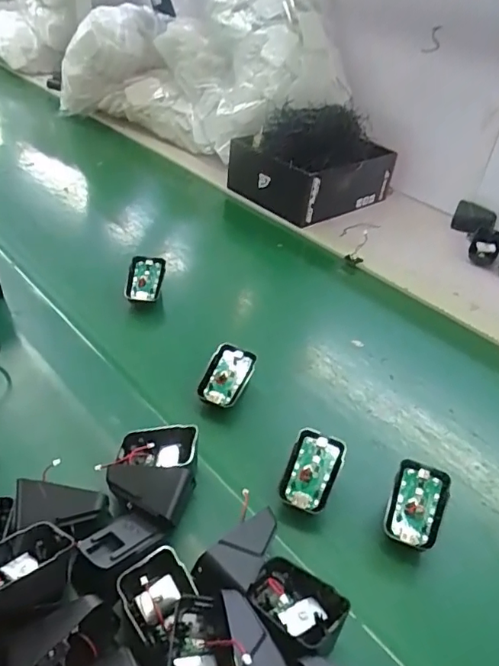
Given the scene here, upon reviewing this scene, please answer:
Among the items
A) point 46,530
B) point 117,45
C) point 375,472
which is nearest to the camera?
point 46,530

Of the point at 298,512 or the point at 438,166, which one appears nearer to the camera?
the point at 298,512

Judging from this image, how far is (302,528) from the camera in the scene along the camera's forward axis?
45.5 cm

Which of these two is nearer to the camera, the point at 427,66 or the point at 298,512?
the point at 298,512

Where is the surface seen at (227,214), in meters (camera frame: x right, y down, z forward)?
(-0.041, -0.224, 1.008)

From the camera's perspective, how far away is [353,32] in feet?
3.081

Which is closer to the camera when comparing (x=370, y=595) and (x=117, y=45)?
(x=370, y=595)

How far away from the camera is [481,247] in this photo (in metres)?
0.841

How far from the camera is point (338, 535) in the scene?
45.4cm

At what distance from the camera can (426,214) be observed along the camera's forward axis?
963mm

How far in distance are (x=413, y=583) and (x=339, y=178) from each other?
0.650 m

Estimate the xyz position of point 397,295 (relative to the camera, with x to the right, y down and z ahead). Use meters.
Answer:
(0.210, -0.053, 0.758)

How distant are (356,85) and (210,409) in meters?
0.707

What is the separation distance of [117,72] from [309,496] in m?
1.042

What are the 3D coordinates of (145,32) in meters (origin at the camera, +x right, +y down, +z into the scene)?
(-0.223, -0.642, 1.141)

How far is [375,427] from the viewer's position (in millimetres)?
548

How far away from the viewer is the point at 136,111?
113.9cm

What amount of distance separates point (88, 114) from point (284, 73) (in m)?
0.545

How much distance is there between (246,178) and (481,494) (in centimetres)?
67.1

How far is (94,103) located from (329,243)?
71.8 cm

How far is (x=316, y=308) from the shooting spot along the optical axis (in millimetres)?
840

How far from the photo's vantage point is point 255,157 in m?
0.930

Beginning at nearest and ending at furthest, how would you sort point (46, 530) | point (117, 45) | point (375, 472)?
point (46, 530)
point (375, 472)
point (117, 45)
